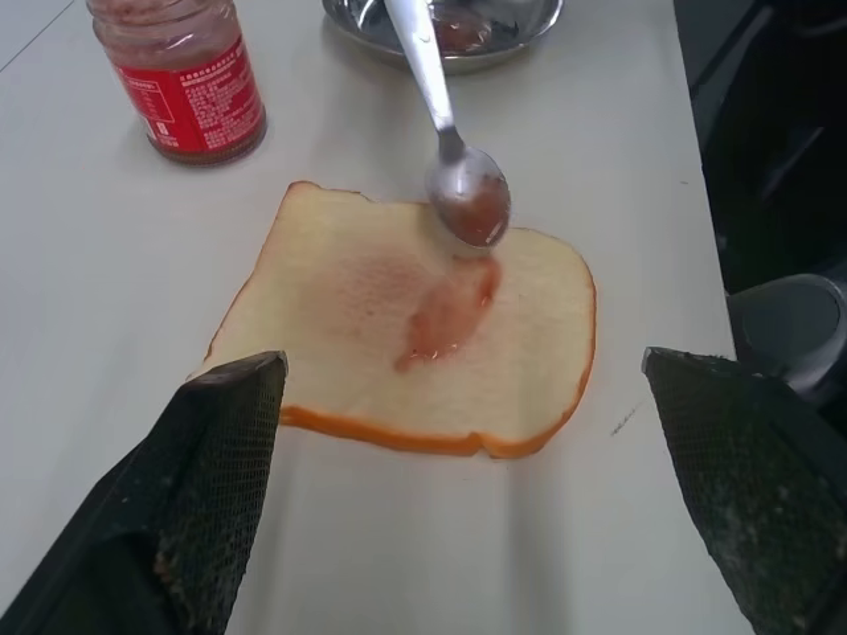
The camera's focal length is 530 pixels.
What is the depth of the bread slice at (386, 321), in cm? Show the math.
True span ≈ 12.9 cm
Edge pixels: (243, 288), (589, 370)
Span in the image = √((589 - 243)² + (370 - 288)²) = 356 px
Distance from the camera = focal length · true span / span in the image = 530 · 12.9 / 356 = 19.2 cm
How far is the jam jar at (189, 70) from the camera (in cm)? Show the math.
True span ≈ 5.2 cm
Edge pixels: (126, 89), (246, 55)
Span in the image = √((246 - 126)² + (89 - 55)²) = 125 px
Distance from the camera = focal length · true span / span in the image = 530 · 5.2 / 125 = 22.0 cm
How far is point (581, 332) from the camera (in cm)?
19.3
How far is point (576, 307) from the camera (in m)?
0.20
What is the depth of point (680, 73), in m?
0.29
